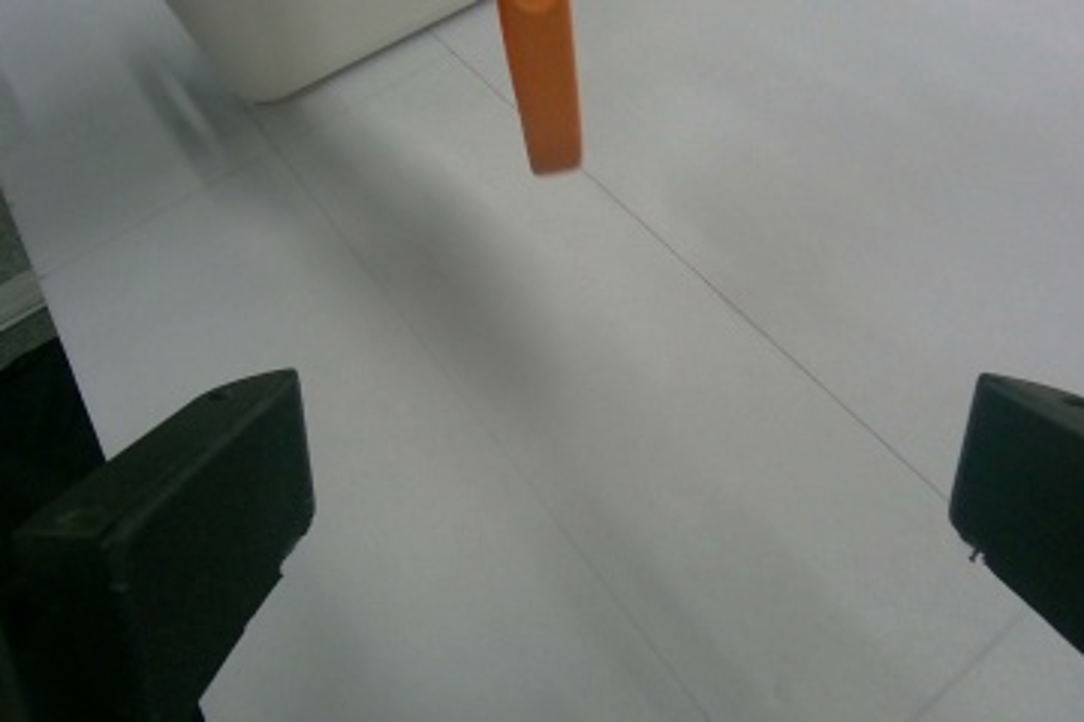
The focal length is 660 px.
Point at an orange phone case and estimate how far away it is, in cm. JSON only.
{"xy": [531, 46], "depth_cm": 12.0}
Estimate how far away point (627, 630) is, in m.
0.180
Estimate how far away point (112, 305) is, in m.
0.252
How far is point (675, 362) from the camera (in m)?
0.217
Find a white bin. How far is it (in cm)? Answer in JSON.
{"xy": [278, 43], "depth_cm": 27.3}
